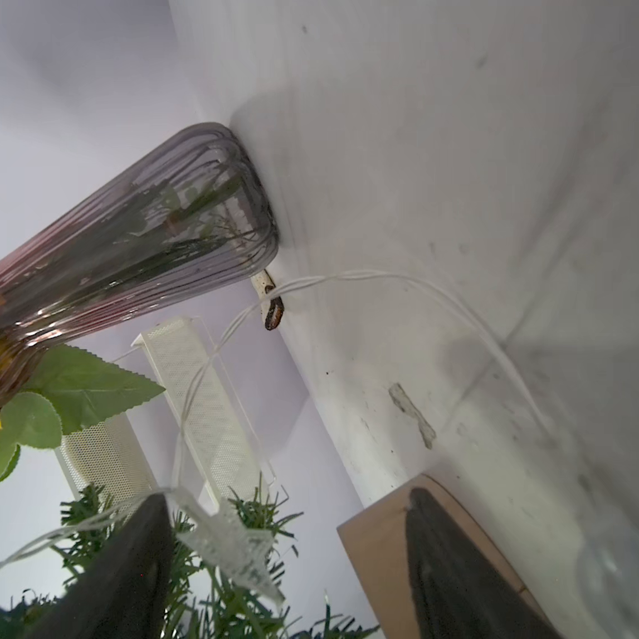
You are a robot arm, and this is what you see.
Q: Could you tell me how far to the left or right the vase near (175, 231) is from the fingers?
A: 7.1 centimeters to the left
Q: Along the approach direction, how far must the gripper still advance to reach the vase near (175, 231)?
A: 16.4 centimeters
